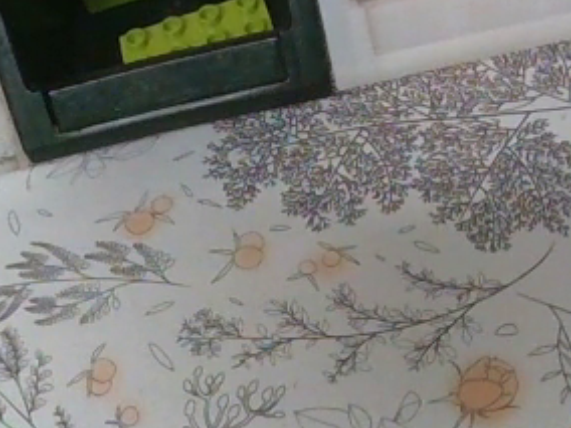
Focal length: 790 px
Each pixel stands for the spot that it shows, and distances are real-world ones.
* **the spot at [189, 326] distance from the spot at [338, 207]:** 2.7 inches.
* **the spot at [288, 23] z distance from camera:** 11.0 inches.
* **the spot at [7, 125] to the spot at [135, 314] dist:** 3.4 inches.
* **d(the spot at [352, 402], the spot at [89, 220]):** 5.0 inches.
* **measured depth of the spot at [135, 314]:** 11.3 inches.
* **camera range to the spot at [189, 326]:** 11.1 inches.
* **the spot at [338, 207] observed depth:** 11.6 inches.
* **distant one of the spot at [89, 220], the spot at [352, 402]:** The spot at [89, 220].
